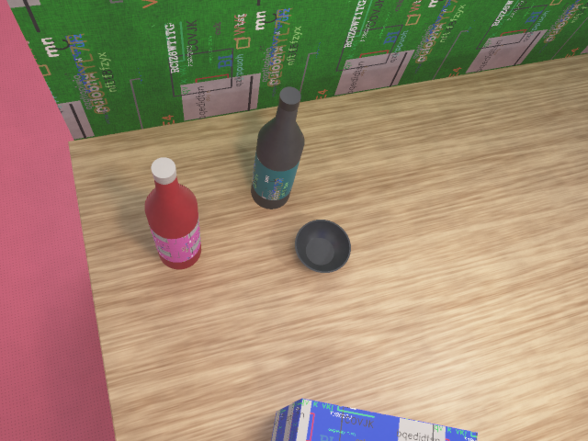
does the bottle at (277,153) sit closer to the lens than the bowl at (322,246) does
yes
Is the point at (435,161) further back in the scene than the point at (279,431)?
yes
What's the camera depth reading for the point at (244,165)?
about 99.8 cm
